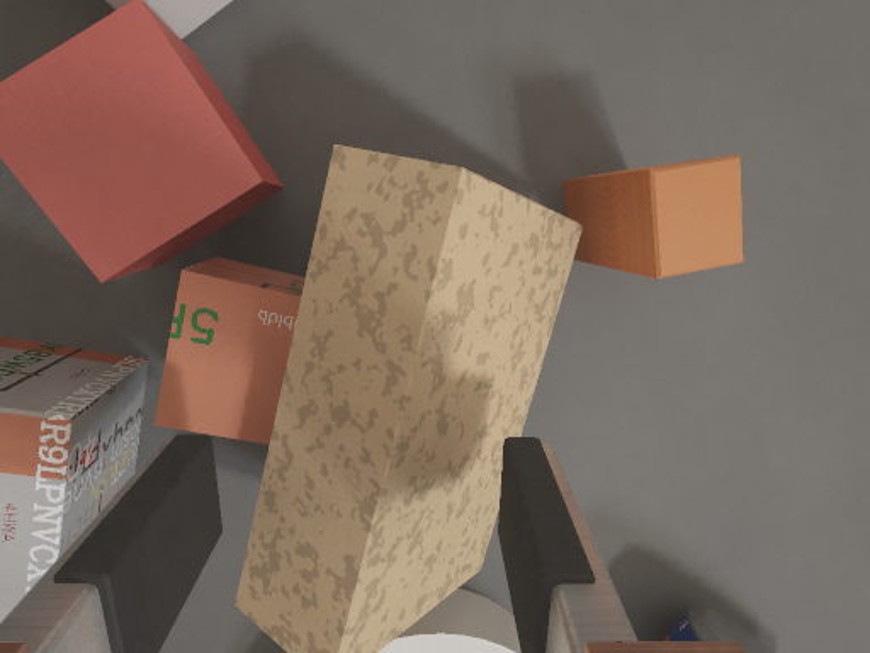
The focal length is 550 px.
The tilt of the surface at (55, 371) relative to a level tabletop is 90°.
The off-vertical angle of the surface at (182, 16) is 12°.
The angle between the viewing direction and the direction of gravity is 15°.
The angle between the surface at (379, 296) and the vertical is 47°.
